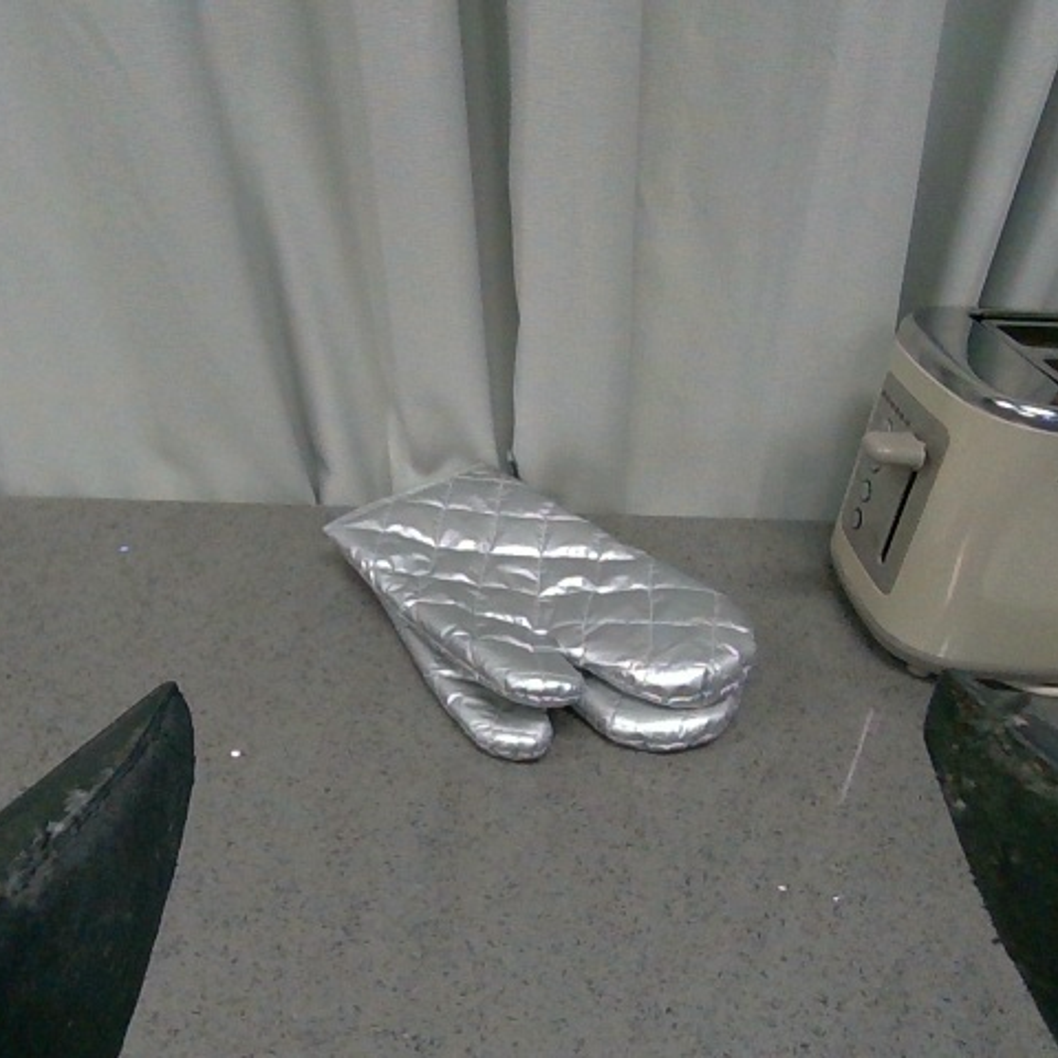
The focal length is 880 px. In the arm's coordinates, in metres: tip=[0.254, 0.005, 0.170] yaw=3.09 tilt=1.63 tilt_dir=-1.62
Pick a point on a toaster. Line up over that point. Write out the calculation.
Toaster: pixel (1006, 519)
Where the gripper would land: below the picture
Gap right in the picture ≈ 0.276 m
Gap up in the picture ≈ 0.330 m
Picture right, in the arm's axes = (cos(yaw), sin(yaw)) = (cos(3.09), sin(3.09)) = (-0.999, 0.052)
Picture up, in the arm's axes = (-sin(yaw), cos(yaw)) = (-0.052, -0.999)
Move = gap right · picture right + gap up · picture up = 0.276 · (-0.999, 0.052) + 0.330 · (-0.052, -0.999) = (-0.293, -0.315) m
Target = tip + move = (0.254, 0.005) + (-0.293, -0.315) = (-0.039, -0.310) m
Length of the move = √((-0.293)² + (-0.315)²) = 0.430 m
Lined up to begin with (within 0.02 m)? 0.430 ≥ 0.02, so no
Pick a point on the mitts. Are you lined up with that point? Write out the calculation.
Mitts: pixel (543, 607)
Where the gripper would land: below the picture
Gap right in the picture ≈ 0.043 m
Gap up in the picture ≈ 0.382 m
Picture right, in the arm's axes = (cos(yaw), sin(yaw)) = (cos(3.09), sin(3.09)) = (-0.999, 0.052)
Picture up, in the arm's axes = (-sin(yaw), cos(yaw)) = (-0.052, -0.999)
Move = gap right · picture right + gap up · picture up = 0.043 · (-0.999, 0.052) + 0.382 · (-0.052, -0.999) = (-0.063, -0.379) m
Target = tip + move = (0.254, 0.005) + (-0.063, -0.379) = (0.191, -0.374) m
Length of the move = √((-0.063)² + (-0.379)²) = 0.384 m
Lined up (within 0.02 m)? 0.384 ≥ 0.02, so no
